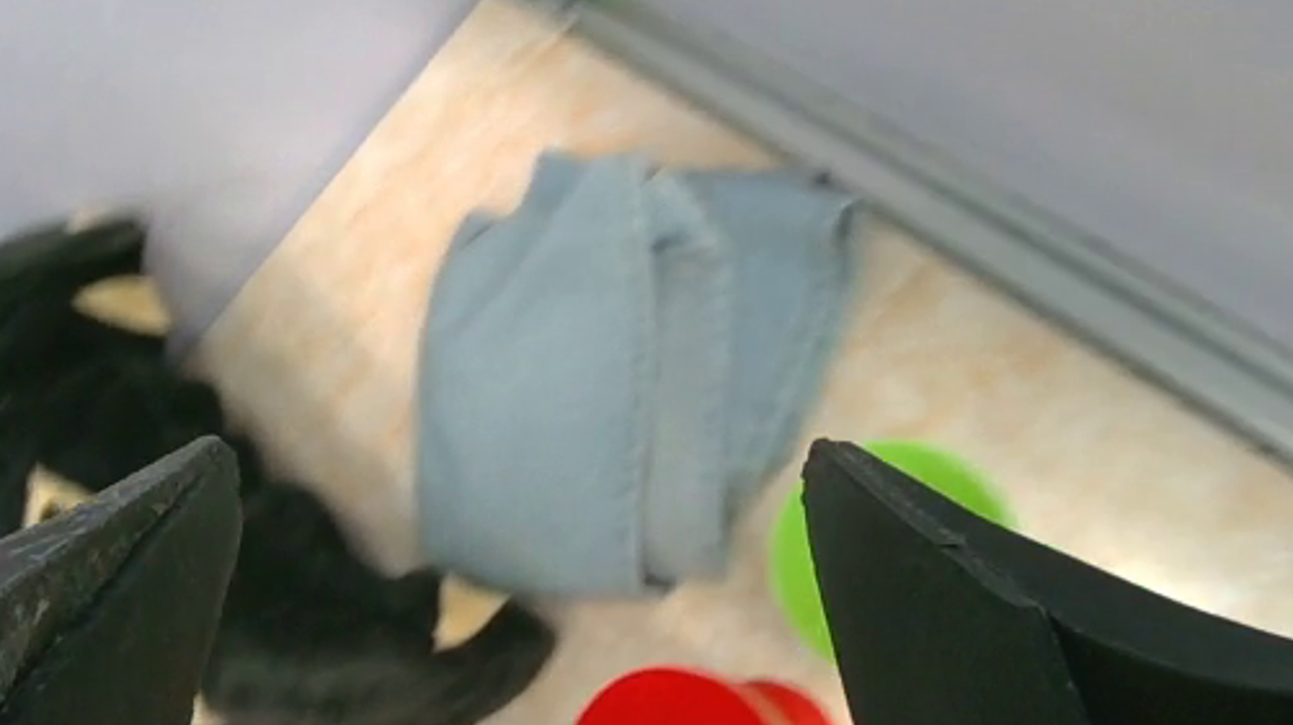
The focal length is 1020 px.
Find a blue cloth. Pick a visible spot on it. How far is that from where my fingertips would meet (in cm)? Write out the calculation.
Where the fingertips would meet: pixel (526, 463), depth ≈ 14.9 cm
Blue cloth: pixel (631, 341), depth ≈ 55.3 cm
Ahead = object depth - fingertip depth = 55.3 - 14.9 = 40.4 cm
Right of the fingertips ≈ 4.7 cm
Down from the fingertips ≈ -1.1 cm
Straight-line distance = √(ahead² + right² + down²) = √(40.4² + 4.7² + (-1.1)²) = 40.7 cm
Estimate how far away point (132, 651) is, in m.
0.11
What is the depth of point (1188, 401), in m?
0.47
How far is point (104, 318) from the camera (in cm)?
61.2
